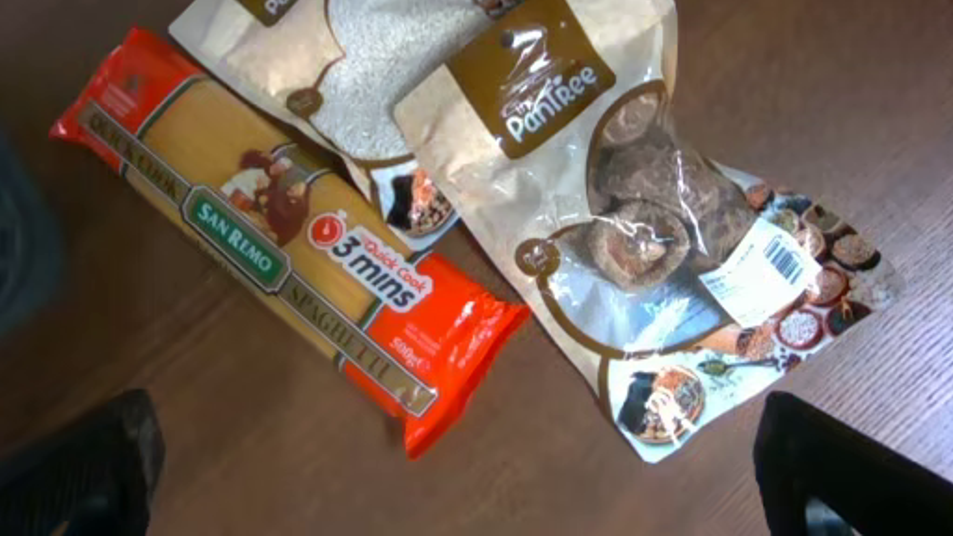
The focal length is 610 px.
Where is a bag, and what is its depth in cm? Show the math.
Position in the image: (691, 274)
Edge pixels: (506, 15), (777, 377)
Apparent size = √((777 - 506)² + (377 - 15)²) = 452 px
Actual size ≈ 22.6 cm
Depth = focal length × actual size / apparent size = 610 × 22.6 / 452 = 30.5 cm
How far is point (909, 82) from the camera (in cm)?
31.7
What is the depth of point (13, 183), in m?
0.39
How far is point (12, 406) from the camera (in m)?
0.39
